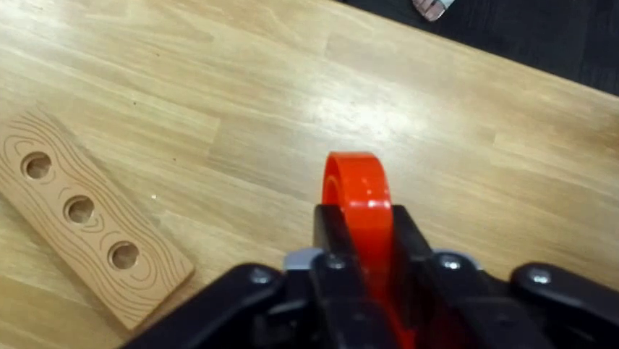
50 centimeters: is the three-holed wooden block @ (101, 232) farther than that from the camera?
no

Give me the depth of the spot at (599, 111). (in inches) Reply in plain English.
The z-distance from the camera to the spot at (599, 111) is 11.9 inches.

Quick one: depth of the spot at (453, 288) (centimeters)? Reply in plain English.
In camera coordinates, the spot at (453, 288) has a depth of 11.9 centimeters.

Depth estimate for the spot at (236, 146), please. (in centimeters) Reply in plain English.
The spot at (236, 146) has a depth from the camera of 26.0 centimeters.

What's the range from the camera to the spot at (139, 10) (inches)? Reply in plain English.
From the lens, the spot at (139, 10) is about 10.9 inches away.

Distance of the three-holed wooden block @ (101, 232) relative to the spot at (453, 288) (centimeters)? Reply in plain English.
In the real scene, the spot at (453, 288) and the three-holed wooden block @ (101, 232) are separated by 16.4 centimeters, point to point.

